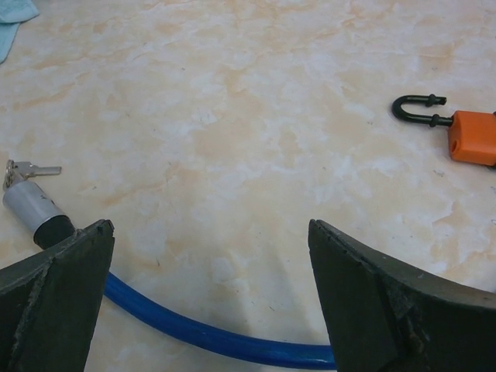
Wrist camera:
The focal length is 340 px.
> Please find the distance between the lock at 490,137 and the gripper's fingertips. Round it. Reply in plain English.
That's about 22 centimeters.
